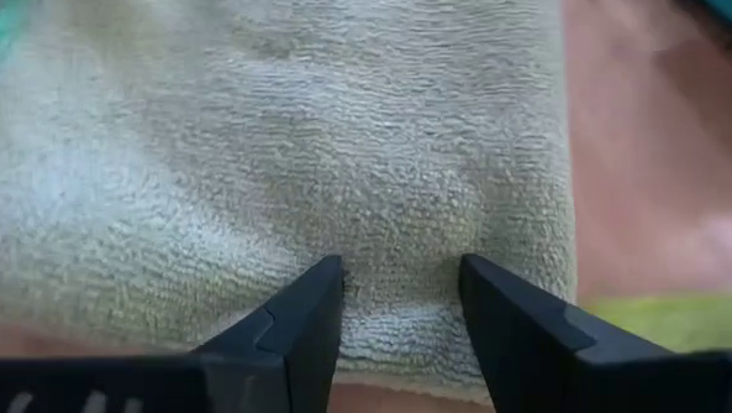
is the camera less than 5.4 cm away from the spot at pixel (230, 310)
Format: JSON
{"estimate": false}
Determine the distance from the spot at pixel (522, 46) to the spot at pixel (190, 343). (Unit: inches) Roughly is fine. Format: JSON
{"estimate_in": 6}
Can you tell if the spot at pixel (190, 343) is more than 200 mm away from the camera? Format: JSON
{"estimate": false}
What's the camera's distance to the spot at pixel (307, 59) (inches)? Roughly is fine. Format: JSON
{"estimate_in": 5}
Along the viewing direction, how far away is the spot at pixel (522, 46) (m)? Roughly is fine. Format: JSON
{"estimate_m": 0.14}
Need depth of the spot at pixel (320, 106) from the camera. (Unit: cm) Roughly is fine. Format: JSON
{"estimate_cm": 13}
